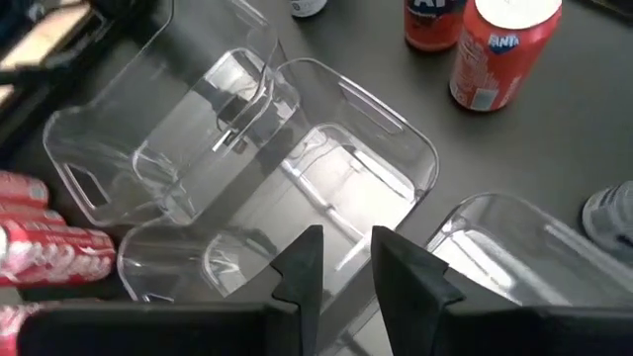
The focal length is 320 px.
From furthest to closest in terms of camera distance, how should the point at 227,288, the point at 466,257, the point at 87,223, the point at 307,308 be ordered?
the point at 87,223, the point at 227,288, the point at 466,257, the point at 307,308

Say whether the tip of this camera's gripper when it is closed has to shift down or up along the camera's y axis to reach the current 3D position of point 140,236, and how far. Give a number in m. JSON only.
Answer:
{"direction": "down", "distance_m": 0.035}

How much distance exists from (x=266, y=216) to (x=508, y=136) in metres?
0.269

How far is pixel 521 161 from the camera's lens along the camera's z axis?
311 millimetres

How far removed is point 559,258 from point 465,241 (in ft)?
0.255

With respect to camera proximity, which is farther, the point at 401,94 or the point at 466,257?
the point at 401,94

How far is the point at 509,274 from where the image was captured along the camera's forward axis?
28.9cm

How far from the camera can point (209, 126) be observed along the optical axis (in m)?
0.424

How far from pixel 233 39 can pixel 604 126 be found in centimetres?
44.5

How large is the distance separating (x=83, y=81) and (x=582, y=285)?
0.706m

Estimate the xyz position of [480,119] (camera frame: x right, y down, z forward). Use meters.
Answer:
(0.170, -0.063, 0.332)

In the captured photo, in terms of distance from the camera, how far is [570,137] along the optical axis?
30.5 centimetres

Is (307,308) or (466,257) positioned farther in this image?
(466,257)

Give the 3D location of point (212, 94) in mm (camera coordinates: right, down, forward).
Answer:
(-144, -117, 437)

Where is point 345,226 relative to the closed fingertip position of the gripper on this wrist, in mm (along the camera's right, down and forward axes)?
(20, 32, 232)

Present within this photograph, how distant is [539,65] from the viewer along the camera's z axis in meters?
0.330

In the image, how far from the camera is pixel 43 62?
19.71 inches

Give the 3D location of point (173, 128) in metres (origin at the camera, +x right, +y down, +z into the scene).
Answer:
(-0.198, -0.071, 0.439)

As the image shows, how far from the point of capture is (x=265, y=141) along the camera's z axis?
0.395 meters

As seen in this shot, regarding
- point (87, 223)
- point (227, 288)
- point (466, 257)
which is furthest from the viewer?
point (87, 223)

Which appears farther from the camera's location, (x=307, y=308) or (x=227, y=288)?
(x=227, y=288)

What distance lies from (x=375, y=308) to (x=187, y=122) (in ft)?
1.095

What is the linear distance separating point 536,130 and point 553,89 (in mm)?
48

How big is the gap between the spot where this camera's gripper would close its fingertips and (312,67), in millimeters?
219

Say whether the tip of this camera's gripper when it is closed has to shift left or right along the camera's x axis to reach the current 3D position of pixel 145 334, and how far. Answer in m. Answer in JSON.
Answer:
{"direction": "left", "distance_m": 0.029}

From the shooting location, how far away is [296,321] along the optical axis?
0.052m

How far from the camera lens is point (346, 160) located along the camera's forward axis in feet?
1.180
